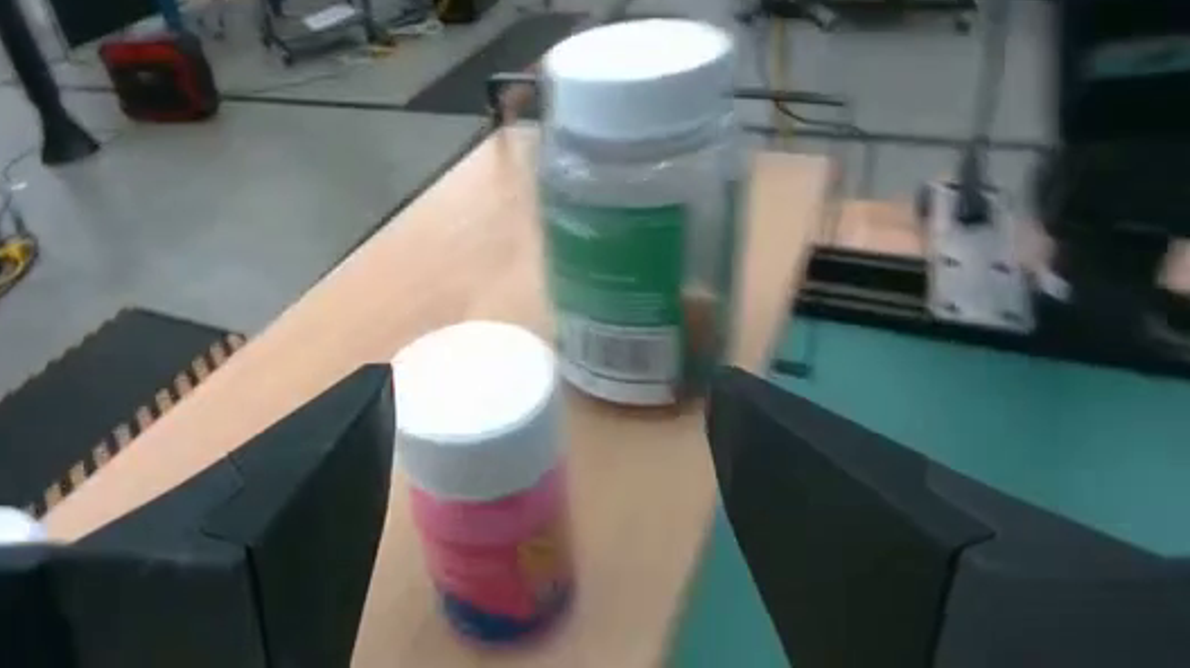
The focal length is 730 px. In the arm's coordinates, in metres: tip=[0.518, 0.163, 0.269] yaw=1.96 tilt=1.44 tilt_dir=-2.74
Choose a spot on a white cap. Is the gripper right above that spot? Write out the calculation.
White cap: pixel (486, 477)
Spot straight below the gripper: below the image
Gap right in the image ≈ -0.014 m
Gap up in the image ≈ 0.020 m
Image right, in the arm's axes = (cos(yaw), sin(yaw)) = (cos(1.96), sin(1.96)) = (-0.379, 0.925)
Image up, in the arm's axes = (-sin(yaw), cos(yaw)) = (-0.925, -0.379)
Move = gap right * image right + gap up * image up = -0.014 * (-0.379, 0.925) + 0.020 * (-0.925, -0.379) = (-0.013, -0.021) m
New position = tip + move = (0.518, 0.163) + (-0.013, -0.021) = (0.505, 0.142) m
Distance to move = sqrt((-0.013)^2 + (-0.021)^2) = 0.025 m
Lined up (within 0.02 m)? 0.025 >= 0.02, so no
